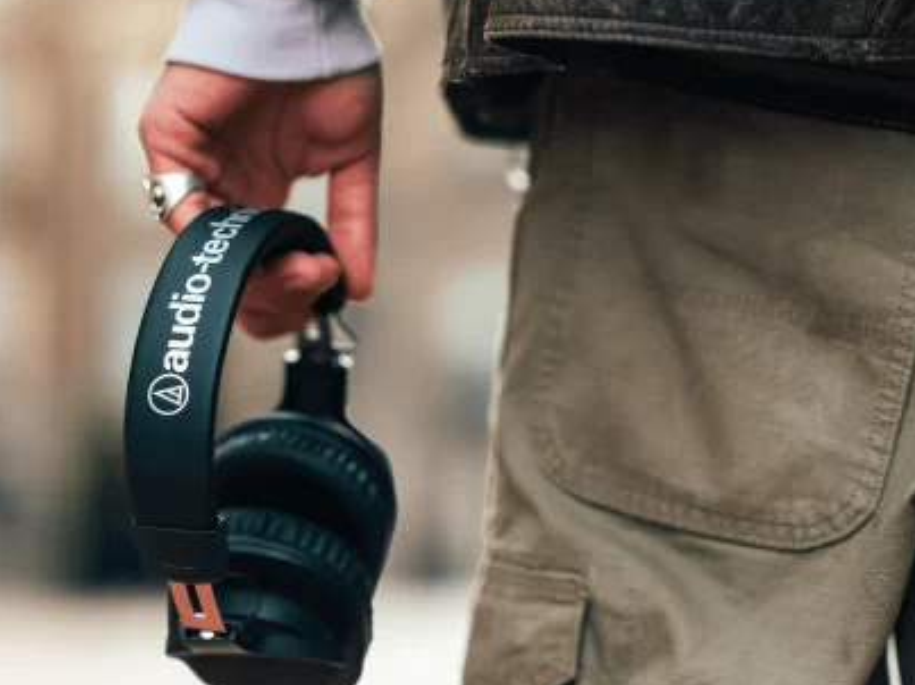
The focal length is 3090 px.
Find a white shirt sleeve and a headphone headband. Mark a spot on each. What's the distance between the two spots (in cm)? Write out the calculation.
White shirt sleeve: pixel (273, 30), depth ~ 128.5 cm
Headphone headband: pixel (198, 379), depth ~ 117.3 cm
Difference in the image plane ~ 14.5 cm
Depth difference = 128.5 - 117.3 = 11.2 cm
Distance = sqrt(difference in the image plane**2 + depth difference**2) = sqrt(14.5**2 + 11.2**2) = 18.3 cm
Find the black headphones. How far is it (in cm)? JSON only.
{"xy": [262, 484], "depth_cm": 127.5}
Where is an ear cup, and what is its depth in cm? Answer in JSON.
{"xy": [289, 613], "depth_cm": 122.3}
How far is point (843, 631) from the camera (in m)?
1.166
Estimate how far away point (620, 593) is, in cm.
120.9
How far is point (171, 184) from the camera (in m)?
1.285
